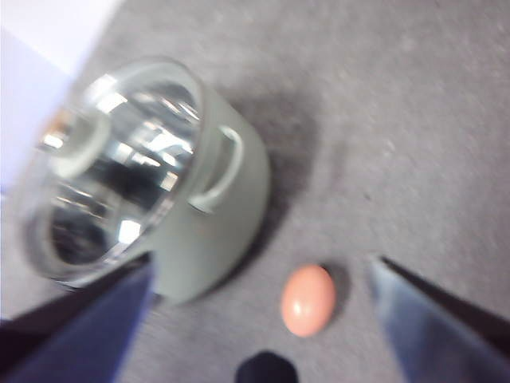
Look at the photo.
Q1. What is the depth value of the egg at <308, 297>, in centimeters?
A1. roughly 29.5 cm

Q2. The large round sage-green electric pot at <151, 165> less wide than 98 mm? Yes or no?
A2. no

